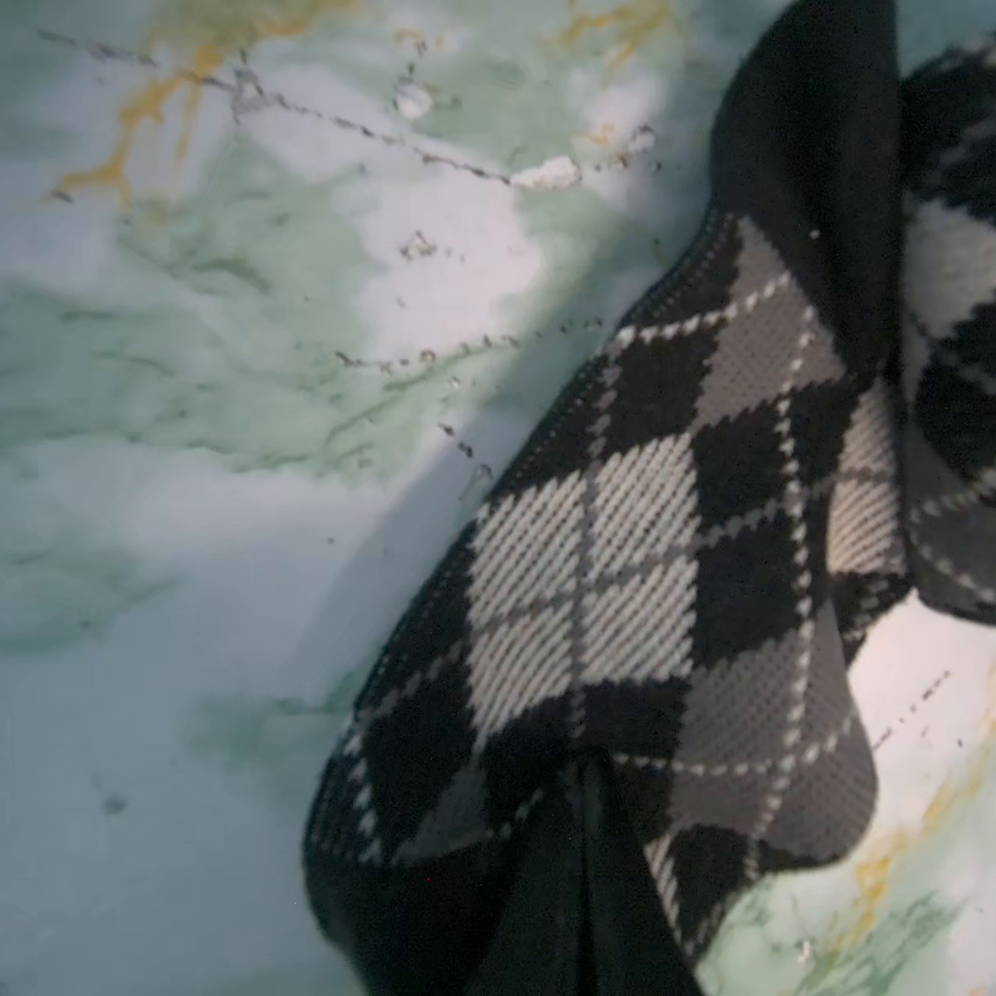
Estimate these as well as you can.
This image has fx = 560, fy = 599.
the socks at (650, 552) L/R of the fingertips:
Right
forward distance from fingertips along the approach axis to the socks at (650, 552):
0.6 centimeters
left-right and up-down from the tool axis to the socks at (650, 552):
Right by 1.2 centimeters and up by 4.0 centimeters
